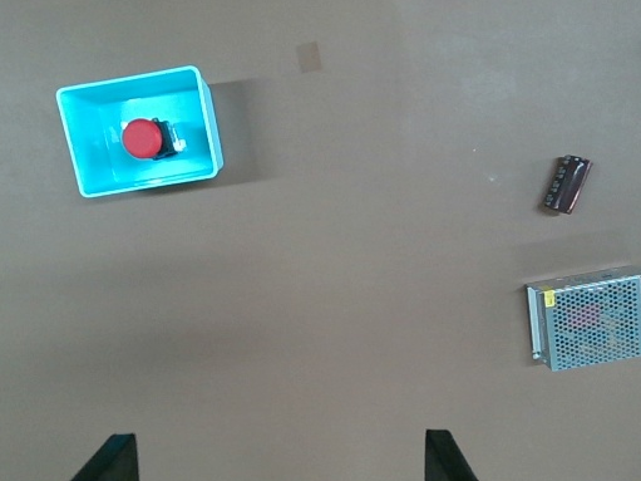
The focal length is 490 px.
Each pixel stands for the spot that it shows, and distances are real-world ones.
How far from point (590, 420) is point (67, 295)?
26.48 inches

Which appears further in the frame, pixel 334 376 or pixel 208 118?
pixel 334 376

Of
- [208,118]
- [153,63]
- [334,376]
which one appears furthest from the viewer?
[334,376]

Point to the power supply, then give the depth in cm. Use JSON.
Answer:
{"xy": [588, 319], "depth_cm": 55.4}

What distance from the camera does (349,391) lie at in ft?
1.980

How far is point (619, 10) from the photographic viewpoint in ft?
1.748

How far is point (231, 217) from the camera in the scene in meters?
0.567

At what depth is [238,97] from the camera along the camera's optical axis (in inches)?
21.47

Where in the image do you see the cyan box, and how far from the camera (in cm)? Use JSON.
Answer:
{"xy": [212, 140], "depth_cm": 48.8}

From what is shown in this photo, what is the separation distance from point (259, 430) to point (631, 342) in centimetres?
46.0

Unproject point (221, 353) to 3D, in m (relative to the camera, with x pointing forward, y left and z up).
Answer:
(0.594, 0.122, -0.140)

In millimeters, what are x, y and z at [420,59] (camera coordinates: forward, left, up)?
(540, -110, 197)

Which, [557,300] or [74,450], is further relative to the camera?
[74,450]

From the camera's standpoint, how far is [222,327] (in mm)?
588

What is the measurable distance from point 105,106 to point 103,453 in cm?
49.3

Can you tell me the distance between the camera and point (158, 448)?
2.016ft

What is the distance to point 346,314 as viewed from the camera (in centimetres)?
58.7

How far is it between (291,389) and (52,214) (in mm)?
356

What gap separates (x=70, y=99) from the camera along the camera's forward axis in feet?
1.604
